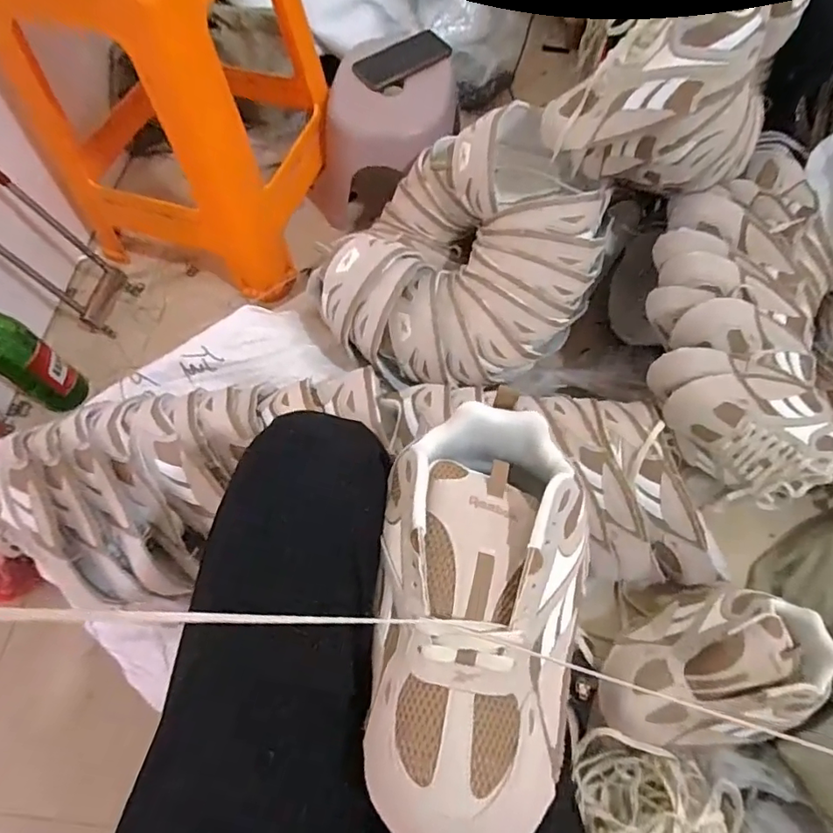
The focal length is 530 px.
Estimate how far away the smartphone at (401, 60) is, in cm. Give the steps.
Edges: (360, 81), (444, 41)
Physical size across the line of sight ≈ 15.9 cm
Size in pixels = √((444 - 360)² + (81 - 41)²) = 93 px
Depth = focal length × physical size / size in pixels = 530 × 15.9 / 93 = 90.6 cm
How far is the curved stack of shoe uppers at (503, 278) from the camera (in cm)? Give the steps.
Edges: (539, 110), (333, 334)
Physical size across the line of sight ≈ 41.7 cm
Size in pixels = √((539 - 333)² + (334 - 110)²) = 304 px
Depth = focal length × physical size / size in pixels = 530 × 41.7 / 304 = 72.7 cm
